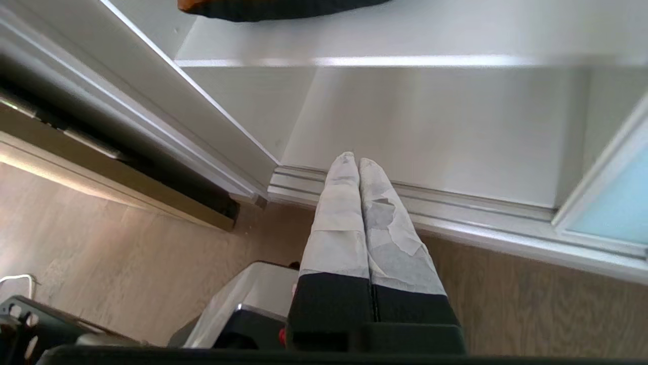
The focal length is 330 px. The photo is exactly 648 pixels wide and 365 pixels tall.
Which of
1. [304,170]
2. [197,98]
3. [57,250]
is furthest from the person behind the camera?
[57,250]

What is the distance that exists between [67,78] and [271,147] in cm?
50.9

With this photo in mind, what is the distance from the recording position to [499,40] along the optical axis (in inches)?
15.77

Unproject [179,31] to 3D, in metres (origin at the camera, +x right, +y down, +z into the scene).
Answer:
(-0.288, -0.300, 0.648)

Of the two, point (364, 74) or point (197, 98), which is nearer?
point (197, 98)

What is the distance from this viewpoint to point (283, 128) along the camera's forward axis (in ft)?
3.339

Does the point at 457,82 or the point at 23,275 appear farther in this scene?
the point at 23,275

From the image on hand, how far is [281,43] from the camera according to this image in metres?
0.555

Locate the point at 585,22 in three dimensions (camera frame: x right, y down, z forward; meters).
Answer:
(0.294, -0.181, 0.367)

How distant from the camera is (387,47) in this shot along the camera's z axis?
46.7cm

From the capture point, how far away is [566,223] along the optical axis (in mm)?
627

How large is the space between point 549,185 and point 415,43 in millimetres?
532

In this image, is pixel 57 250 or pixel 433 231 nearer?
pixel 433 231

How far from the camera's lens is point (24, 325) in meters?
0.535

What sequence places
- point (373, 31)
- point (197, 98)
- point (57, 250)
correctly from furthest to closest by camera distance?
1. point (57, 250)
2. point (197, 98)
3. point (373, 31)

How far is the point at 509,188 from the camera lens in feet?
2.558

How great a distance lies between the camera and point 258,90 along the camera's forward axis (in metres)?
0.886

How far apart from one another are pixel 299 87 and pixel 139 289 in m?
0.906

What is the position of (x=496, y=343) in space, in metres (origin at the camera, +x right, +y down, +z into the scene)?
(0.390, 0.364, 0.739)

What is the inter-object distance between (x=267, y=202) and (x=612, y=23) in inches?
36.44

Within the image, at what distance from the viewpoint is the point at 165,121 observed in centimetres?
68.0

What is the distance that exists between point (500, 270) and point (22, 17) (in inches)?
40.06

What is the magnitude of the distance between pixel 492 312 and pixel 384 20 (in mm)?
684
